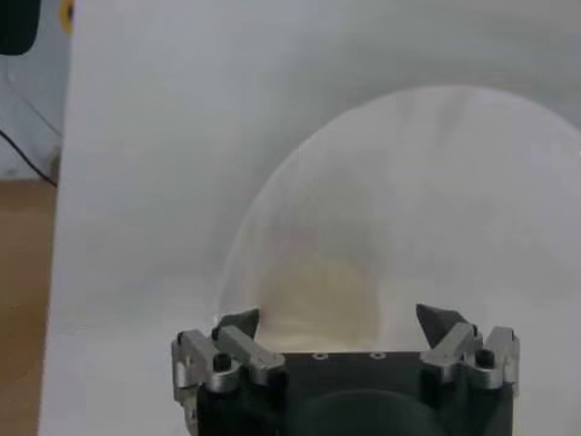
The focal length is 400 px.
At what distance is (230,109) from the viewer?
0.844 ft

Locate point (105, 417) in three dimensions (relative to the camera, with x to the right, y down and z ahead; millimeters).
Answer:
(-115, 125, 256)

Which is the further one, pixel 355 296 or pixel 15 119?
pixel 15 119

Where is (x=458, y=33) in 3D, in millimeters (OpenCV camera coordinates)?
(116, -127, 267)

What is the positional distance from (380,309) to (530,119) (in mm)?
163

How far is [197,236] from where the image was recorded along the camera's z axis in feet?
0.84

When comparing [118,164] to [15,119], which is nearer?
[118,164]

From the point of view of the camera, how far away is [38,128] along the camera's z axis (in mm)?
756

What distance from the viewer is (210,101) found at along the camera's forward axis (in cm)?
25.6

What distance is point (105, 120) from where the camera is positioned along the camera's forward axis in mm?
252

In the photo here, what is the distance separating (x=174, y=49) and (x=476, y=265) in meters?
0.24

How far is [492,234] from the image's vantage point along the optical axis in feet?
0.88

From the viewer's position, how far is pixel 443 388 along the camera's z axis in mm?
142

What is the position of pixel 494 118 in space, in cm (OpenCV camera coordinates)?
(13.5, -6.6, 25.5)

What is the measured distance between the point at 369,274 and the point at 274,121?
0.12 meters

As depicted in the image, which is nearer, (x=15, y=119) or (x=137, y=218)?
(x=137, y=218)

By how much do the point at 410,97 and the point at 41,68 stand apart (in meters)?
0.73

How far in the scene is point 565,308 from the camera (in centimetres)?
27.4

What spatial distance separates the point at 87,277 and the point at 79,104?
0.10 m

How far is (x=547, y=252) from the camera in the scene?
10.70 inches

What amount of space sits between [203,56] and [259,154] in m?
0.07
